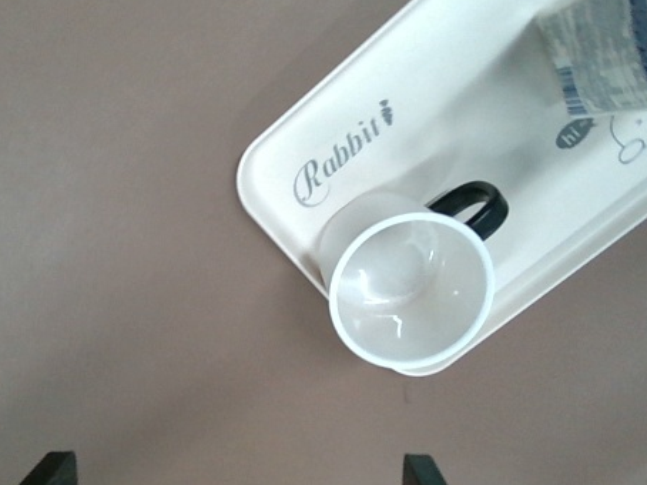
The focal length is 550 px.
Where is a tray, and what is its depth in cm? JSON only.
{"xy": [445, 101], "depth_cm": 36.5}
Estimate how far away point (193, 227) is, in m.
0.39
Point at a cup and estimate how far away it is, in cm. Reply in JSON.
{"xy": [406, 270], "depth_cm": 40.2}
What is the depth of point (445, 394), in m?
0.44
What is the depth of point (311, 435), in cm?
44.9
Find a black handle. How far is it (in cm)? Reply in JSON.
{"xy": [466, 194], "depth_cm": 35.5}
